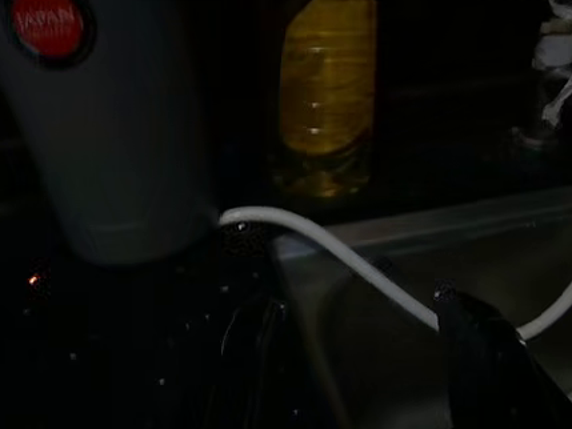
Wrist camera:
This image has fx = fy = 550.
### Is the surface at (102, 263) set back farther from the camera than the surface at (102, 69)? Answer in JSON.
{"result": true}

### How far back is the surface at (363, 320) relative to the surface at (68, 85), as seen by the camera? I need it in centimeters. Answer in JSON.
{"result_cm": 11.1}

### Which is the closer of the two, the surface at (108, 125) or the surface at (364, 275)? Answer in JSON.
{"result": "surface at (108, 125)"}

